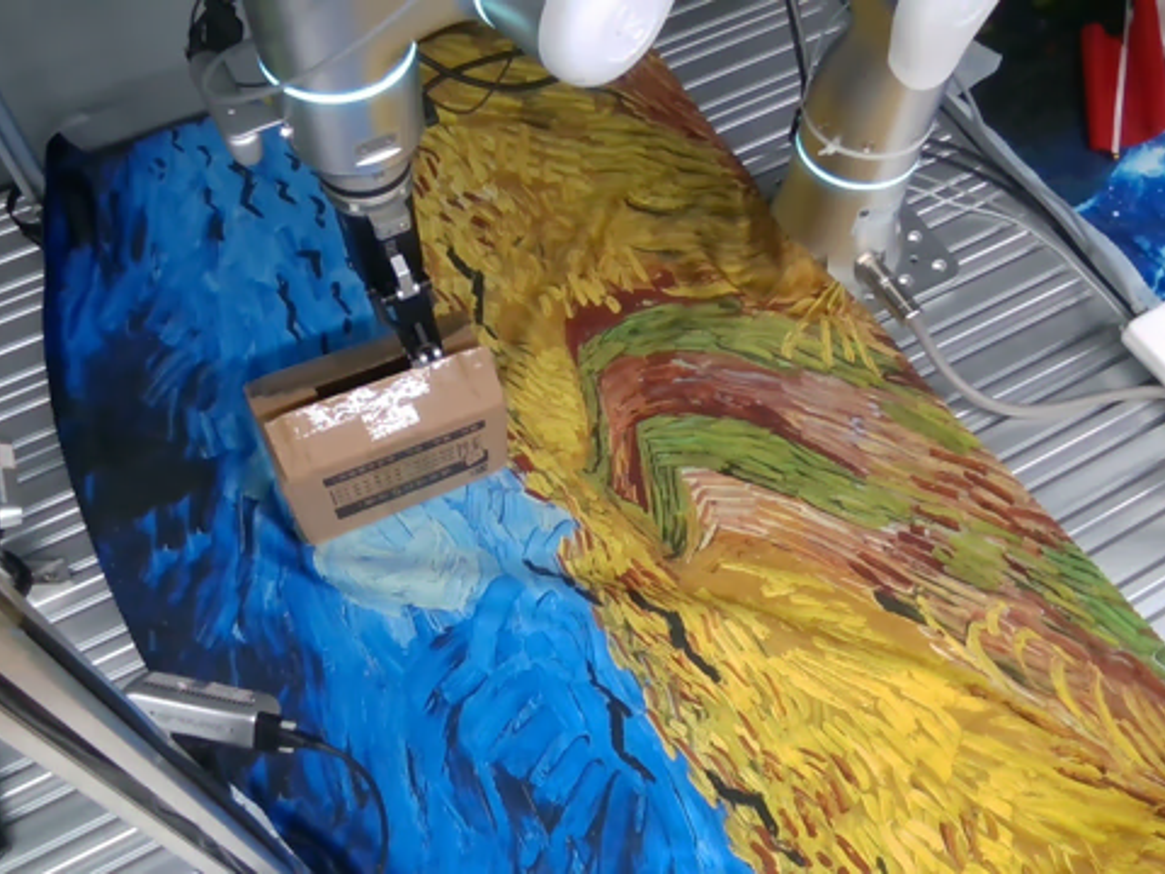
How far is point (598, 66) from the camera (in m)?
0.661
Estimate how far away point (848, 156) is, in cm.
106.7
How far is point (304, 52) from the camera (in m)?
0.663
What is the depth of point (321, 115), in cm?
71.9
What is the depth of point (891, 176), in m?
1.088
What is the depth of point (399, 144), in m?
0.754
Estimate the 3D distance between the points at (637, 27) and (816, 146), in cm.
47.4
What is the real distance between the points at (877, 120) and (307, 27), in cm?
57.1
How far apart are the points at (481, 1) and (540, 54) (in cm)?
5.2
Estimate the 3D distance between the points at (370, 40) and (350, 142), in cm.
8.0
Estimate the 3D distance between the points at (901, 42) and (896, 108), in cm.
8.3
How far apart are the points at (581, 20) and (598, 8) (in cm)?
1.1
